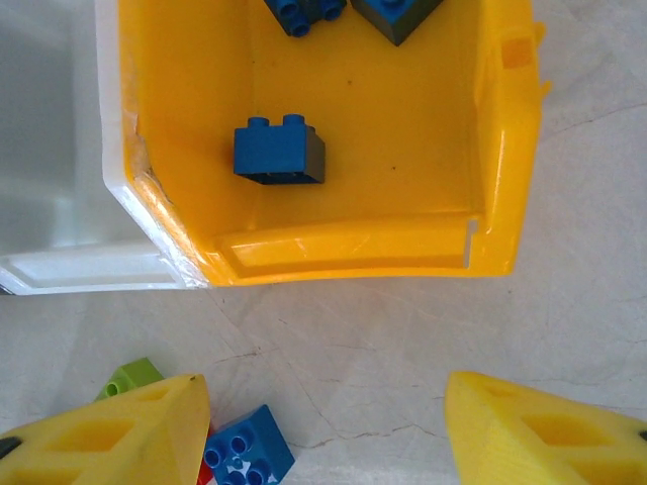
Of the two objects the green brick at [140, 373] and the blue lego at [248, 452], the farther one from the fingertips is the green brick.
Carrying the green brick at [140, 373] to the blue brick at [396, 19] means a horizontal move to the right in the frame.
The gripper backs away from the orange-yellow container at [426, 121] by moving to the left.
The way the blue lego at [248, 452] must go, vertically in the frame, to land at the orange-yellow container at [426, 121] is up.
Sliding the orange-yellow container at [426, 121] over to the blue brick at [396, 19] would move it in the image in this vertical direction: up.
